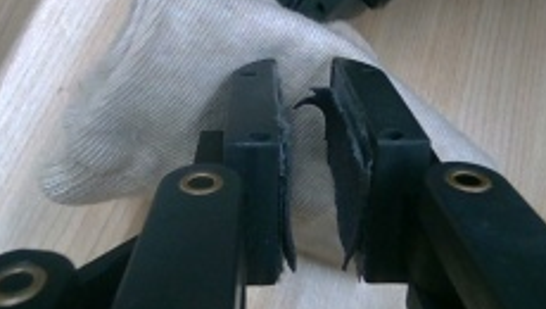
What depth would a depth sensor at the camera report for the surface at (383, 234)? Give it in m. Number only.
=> 0.078
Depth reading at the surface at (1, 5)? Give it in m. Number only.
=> 0.136
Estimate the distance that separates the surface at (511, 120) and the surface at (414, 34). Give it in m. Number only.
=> 0.040
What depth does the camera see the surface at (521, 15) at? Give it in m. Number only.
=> 0.170
